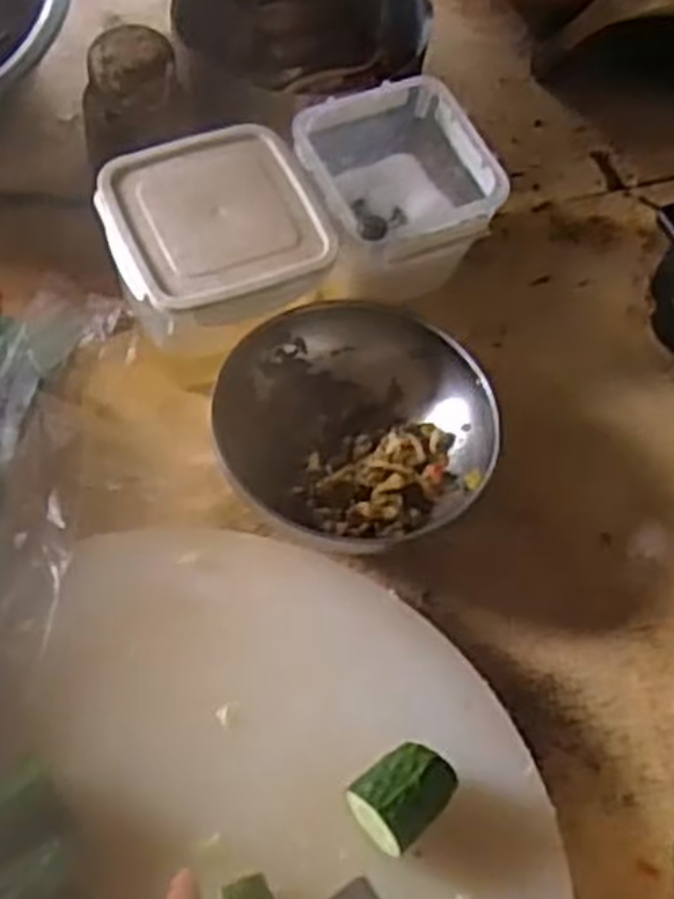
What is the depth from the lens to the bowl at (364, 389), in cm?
67.2
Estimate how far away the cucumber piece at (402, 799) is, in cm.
52.6
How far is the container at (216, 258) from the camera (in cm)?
70.0
